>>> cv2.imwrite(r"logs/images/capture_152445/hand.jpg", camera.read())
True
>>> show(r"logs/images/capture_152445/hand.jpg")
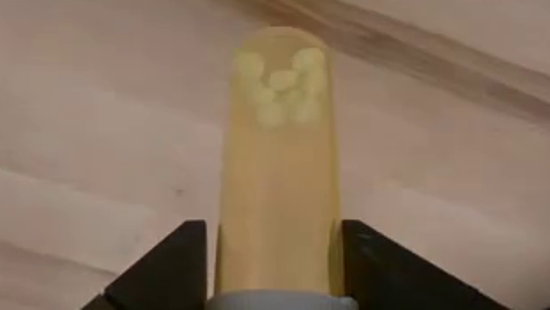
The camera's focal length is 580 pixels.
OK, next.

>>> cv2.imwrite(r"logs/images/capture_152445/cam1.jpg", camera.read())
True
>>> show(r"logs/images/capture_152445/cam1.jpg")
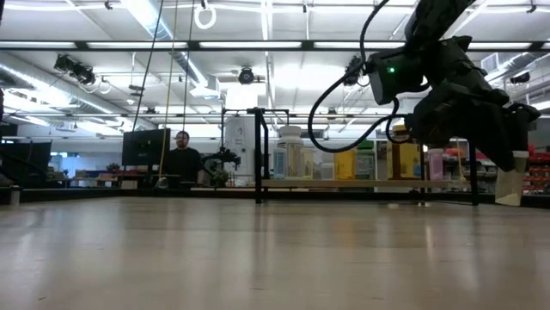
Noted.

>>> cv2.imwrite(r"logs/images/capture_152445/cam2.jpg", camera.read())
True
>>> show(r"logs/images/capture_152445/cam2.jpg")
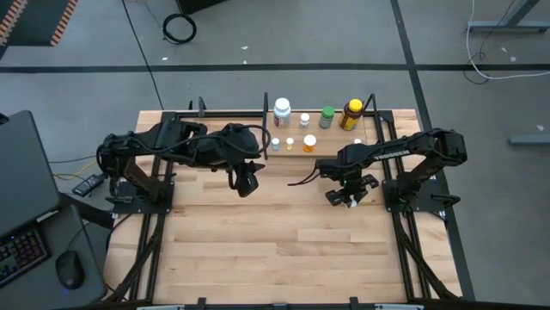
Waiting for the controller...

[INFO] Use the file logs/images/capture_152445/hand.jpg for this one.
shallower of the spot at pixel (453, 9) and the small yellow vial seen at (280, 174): The small yellow vial seen at (280, 174).
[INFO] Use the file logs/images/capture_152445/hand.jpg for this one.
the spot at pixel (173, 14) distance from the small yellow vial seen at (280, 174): 6 centimetres.
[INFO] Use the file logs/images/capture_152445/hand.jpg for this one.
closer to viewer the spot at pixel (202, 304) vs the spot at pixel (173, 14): The spot at pixel (202, 304).
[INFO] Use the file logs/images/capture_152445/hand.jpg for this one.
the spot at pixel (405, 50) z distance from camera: 14 centimetres.
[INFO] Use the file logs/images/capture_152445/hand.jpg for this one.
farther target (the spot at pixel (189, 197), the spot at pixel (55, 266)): The spot at pixel (55, 266).
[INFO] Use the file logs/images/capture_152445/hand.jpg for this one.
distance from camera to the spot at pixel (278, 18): 14 centimetres.
